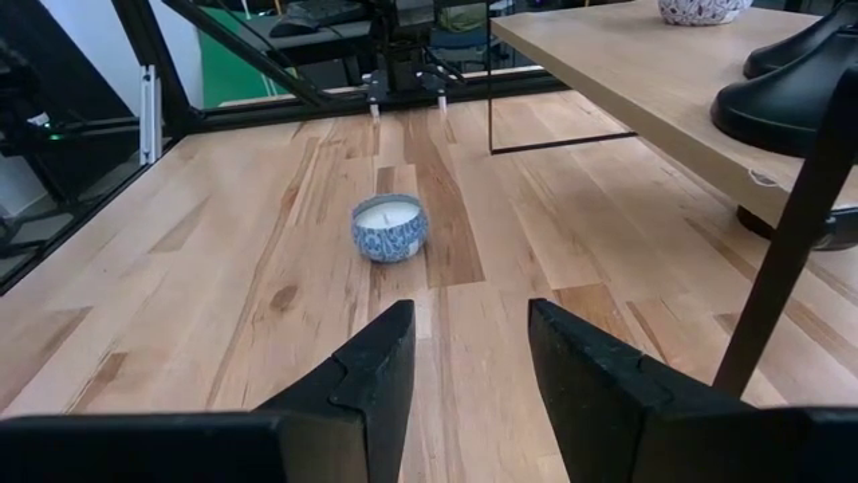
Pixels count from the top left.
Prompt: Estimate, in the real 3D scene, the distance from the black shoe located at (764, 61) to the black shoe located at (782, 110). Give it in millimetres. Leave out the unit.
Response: 82

